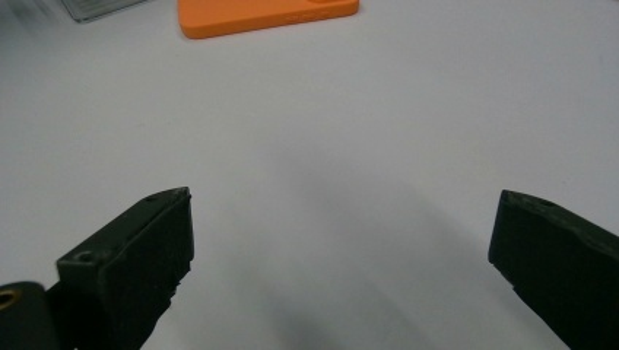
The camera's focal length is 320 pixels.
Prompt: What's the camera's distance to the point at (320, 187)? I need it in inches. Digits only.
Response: 6.5

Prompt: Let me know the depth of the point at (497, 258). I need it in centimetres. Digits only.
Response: 8.6

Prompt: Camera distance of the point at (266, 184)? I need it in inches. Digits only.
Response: 6.6

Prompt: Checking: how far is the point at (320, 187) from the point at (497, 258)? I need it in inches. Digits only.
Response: 3.7

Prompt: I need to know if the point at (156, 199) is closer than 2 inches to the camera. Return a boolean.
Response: false

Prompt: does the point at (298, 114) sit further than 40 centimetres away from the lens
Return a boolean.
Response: false

